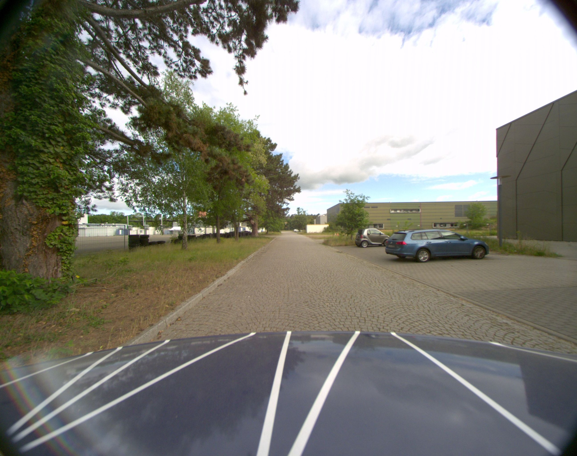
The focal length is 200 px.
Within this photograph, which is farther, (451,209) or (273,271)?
(451,209)

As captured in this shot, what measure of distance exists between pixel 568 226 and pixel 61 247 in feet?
82.1

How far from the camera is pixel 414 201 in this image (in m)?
72.0

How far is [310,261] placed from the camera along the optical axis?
34.5ft

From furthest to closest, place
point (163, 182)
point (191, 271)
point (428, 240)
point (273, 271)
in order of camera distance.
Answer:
1. point (163, 182)
2. point (428, 240)
3. point (273, 271)
4. point (191, 271)

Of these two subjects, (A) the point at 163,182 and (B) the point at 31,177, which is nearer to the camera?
(B) the point at 31,177

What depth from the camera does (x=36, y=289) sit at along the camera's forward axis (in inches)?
131

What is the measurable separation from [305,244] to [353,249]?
647cm

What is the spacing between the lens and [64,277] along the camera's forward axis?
3688 millimetres

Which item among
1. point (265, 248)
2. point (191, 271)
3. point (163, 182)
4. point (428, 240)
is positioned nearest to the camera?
point (191, 271)

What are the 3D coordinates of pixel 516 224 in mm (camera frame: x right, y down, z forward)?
(18763, -435, 16764)

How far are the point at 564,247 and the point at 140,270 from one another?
21.7m

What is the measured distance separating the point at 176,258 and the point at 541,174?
82.1 feet

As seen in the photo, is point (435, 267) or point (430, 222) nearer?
point (435, 267)

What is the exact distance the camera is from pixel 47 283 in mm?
3484

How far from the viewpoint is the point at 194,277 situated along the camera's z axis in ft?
21.2

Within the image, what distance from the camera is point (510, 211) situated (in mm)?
17129

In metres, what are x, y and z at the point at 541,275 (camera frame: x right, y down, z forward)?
(8.04, 1.45, 6.48)

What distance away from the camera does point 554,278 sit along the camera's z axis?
6.17 m

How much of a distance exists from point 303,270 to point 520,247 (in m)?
11.5

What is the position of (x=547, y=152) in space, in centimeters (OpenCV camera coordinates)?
(1862, -559, 1463)

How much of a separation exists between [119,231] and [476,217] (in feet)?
252

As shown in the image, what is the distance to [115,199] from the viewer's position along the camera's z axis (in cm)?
974
